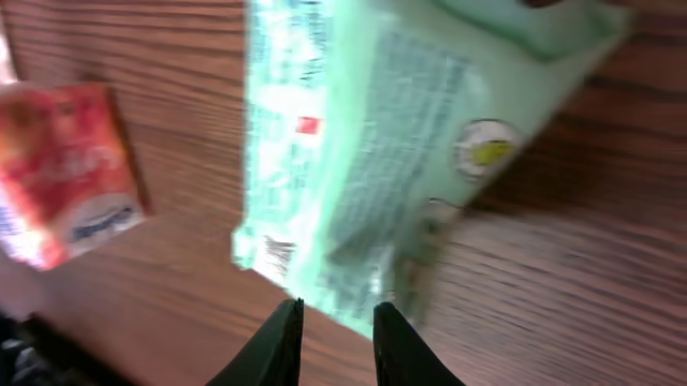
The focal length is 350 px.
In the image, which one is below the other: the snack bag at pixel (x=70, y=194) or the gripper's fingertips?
the gripper's fingertips

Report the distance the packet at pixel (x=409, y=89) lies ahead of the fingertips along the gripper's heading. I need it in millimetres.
24 millimetres

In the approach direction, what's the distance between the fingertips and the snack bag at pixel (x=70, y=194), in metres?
0.065 metres

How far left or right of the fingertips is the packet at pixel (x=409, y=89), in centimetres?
1.8 centimetres right

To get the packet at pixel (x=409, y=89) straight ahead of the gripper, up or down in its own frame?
up

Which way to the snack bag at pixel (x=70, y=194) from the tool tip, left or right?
left

